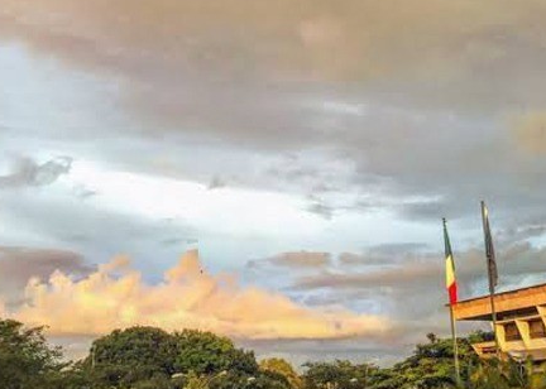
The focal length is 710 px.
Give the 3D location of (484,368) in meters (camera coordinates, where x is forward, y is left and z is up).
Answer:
(23.58, -7.04, -5.77)

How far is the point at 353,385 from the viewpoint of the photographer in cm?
6858

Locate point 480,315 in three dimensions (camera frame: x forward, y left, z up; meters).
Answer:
(66.98, -19.64, -11.39)

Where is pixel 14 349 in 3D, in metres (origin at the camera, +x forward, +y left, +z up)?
(45.99, 16.73, -10.02)

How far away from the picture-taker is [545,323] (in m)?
55.4

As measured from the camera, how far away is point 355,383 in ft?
222

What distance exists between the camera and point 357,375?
69.2m

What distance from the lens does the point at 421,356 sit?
58.7 m

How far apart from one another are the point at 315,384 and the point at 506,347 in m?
19.7

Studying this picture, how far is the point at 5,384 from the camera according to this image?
4555 cm

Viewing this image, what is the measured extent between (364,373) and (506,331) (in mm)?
14428

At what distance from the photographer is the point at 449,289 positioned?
31.6 meters

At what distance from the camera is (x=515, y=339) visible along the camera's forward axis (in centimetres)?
6123

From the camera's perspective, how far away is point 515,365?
80.2 feet
